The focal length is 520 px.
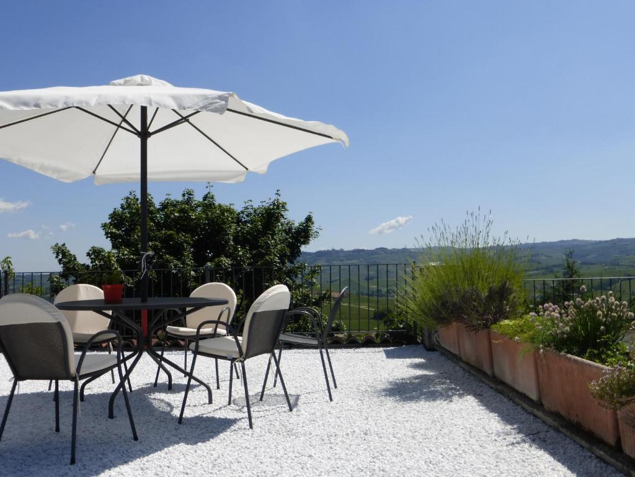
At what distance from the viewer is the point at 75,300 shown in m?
4.61

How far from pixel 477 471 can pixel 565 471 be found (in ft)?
1.36

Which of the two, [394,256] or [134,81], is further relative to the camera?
[394,256]

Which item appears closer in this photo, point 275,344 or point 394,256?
point 275,344

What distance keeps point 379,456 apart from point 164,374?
2.96 meters

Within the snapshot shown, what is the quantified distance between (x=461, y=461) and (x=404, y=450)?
32 centimetres

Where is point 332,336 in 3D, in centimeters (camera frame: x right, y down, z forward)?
(21, 132, 701)

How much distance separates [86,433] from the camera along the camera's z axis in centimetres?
315

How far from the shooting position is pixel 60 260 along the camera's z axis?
15930 millimetres

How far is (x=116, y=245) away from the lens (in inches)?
665

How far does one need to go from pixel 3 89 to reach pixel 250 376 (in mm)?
3075

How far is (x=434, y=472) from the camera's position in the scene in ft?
8.14

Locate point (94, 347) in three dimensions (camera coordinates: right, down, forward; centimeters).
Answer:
(-284, 139, 660)

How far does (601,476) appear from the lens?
2.40 m

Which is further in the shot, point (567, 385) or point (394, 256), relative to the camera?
point (394, 256)

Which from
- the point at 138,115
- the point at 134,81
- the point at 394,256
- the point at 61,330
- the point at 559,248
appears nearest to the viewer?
the point at 61,330

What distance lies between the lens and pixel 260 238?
57.8 feet

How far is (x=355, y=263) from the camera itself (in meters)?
7.23

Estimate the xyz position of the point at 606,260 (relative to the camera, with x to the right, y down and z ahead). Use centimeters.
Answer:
(449, 34, 806)

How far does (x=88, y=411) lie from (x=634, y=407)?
11.0 feet

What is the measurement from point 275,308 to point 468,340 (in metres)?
2.36

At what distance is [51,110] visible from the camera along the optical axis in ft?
14.6

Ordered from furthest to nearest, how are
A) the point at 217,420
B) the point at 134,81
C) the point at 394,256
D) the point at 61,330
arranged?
the point at 394,256 → the point at 134,81 → the point at 217,420 → the point at 61,330
